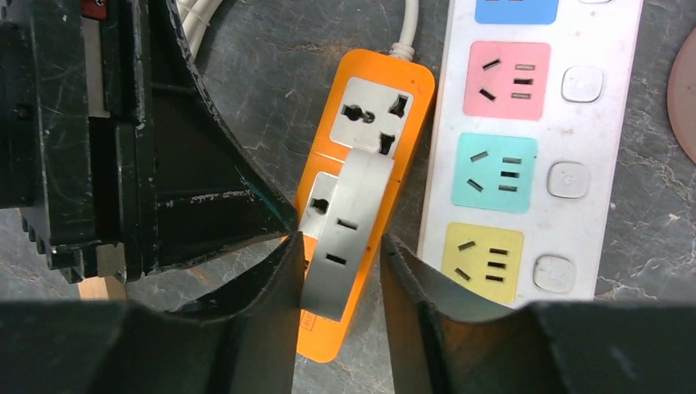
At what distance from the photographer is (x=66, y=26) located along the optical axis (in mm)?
90

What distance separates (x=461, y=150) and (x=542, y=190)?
1.53 inches

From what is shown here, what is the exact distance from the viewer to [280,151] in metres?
0.22

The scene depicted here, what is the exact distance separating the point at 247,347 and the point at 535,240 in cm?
14.1

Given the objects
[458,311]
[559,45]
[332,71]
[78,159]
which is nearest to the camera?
[458,311]

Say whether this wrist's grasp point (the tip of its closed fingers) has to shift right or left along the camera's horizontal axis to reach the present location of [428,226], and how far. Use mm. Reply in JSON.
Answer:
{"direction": "right", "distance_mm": 41}

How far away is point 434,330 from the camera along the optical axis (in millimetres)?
62

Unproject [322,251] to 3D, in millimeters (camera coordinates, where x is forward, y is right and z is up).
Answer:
(148, -10, -22)

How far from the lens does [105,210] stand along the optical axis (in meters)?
0.11

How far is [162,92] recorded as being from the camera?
0.12 metres

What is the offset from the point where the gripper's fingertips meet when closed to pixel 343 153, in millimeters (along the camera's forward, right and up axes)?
(28, 0, 39)

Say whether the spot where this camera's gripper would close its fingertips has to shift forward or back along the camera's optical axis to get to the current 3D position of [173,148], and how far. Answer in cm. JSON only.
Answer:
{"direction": "back", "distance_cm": 2.2}

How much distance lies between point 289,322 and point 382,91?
4.59 inches

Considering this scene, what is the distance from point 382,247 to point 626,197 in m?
0.13

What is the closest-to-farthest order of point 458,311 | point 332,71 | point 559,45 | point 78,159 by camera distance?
point 458,311, point 78,159, point 559,45, point 332,71

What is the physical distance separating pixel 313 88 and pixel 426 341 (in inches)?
6.92

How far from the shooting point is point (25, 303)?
3.4 centimetres

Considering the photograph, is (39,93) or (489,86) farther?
(489,86)

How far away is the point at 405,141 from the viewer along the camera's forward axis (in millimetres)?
170

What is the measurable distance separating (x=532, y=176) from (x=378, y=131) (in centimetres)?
7.2

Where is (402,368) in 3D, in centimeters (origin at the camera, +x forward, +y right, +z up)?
(9.3, 1.5, -4.5)

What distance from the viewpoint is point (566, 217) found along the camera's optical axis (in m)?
0.15

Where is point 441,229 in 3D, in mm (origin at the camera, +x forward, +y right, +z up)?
(168, 45, -15)

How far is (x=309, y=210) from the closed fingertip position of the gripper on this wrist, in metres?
0.04

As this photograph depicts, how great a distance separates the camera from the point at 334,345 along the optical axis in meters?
0.18

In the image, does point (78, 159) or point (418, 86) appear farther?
point (418, 86)
